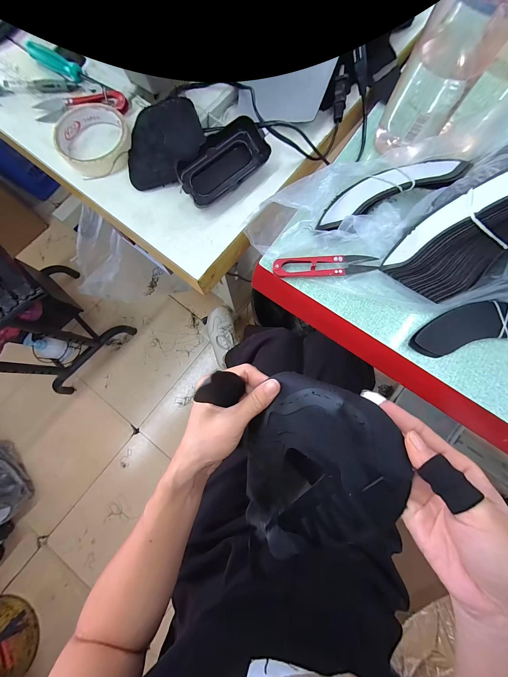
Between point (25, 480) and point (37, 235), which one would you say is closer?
point (25, 480)

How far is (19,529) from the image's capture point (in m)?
0.914

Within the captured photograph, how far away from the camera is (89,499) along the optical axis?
0.944 metres

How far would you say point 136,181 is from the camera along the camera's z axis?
0.300 metres

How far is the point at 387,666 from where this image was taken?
0.328 m

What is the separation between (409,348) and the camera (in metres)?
0.273

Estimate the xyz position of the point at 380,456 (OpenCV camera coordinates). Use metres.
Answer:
(0.109, 0.102, 0.214)

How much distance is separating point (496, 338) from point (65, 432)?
131.8 centimetres

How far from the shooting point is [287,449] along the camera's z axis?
0.249 m

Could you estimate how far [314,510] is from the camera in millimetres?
256

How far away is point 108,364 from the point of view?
1.039m

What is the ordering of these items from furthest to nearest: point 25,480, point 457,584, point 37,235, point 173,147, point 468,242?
1. point 37,235
2. point 25,480
3. point 173,147
4. point 468,242
5. point 457,584

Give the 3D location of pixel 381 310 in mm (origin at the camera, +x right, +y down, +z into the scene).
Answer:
(145, -32, 282)

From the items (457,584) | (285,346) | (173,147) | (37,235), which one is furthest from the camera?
(37,235)

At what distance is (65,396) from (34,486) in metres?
0.332

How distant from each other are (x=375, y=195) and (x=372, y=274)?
92mm

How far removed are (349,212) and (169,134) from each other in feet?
0.772

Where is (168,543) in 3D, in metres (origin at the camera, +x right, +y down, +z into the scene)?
(-0.090, 0.215, 0.260)

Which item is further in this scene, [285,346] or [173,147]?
[285,346]

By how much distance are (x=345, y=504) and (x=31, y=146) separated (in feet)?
1.813

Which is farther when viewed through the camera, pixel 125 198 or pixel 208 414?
pixel 125 198

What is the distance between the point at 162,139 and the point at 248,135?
10.5cm

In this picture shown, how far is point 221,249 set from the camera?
11.26 inches
